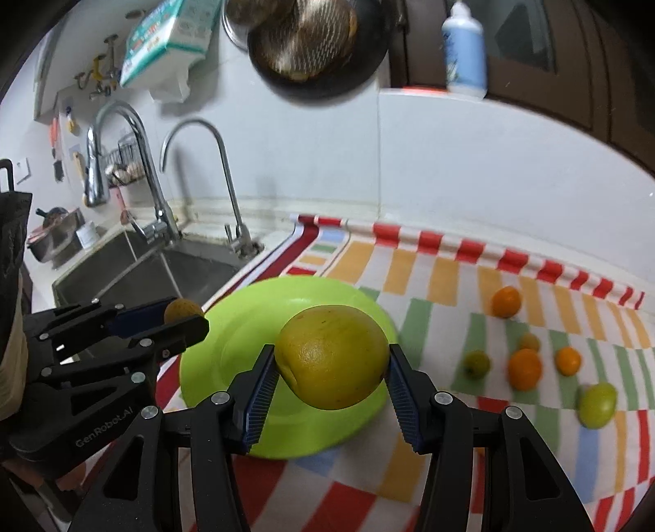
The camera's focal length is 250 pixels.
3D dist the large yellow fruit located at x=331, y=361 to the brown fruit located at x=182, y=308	117 millimetres
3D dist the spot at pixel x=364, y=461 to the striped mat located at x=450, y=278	261 millimetres
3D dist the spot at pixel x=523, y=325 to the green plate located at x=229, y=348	350 millimetres
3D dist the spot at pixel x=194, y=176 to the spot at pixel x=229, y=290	375 millimetres
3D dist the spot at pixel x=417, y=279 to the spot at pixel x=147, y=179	601 millimetres
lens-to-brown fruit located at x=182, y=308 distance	148 millimetres
